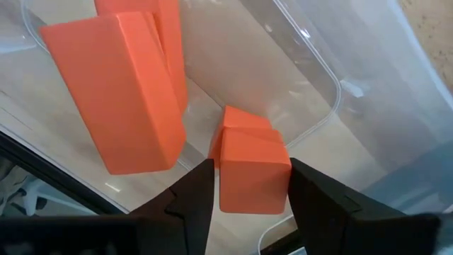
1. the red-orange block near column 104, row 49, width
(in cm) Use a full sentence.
Edge to edge, the red-orange block near column 104, row 49 spans 3.6 cm.
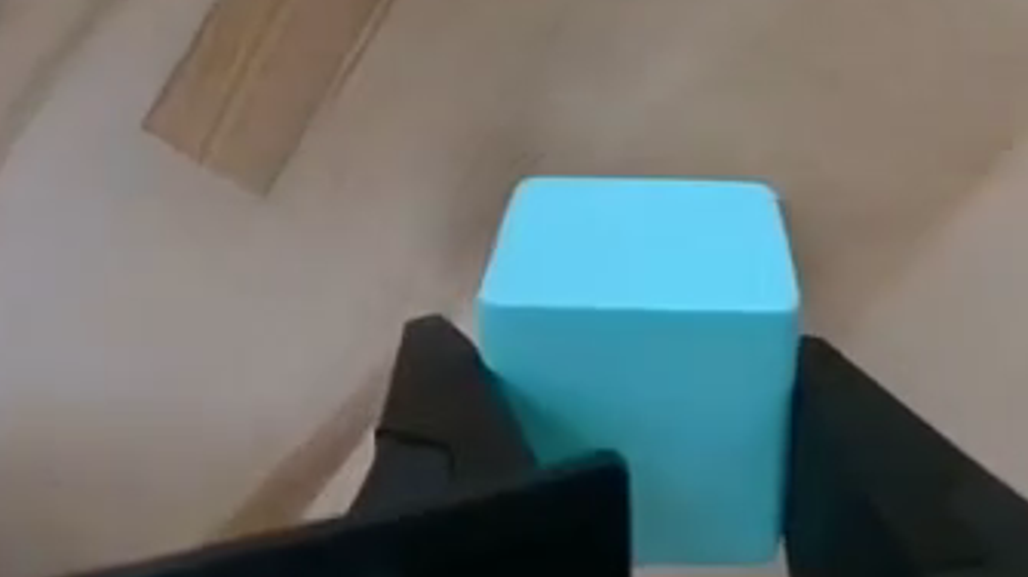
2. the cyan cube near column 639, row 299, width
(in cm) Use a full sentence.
Edge to edge, the cyan cube near column 639, row 299 spans 2.8 cm.
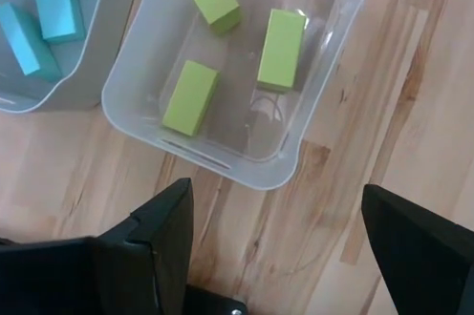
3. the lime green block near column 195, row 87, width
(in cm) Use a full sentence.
Edge to edge, the lime green block near column 195, row 87 spans 3.1 cm.
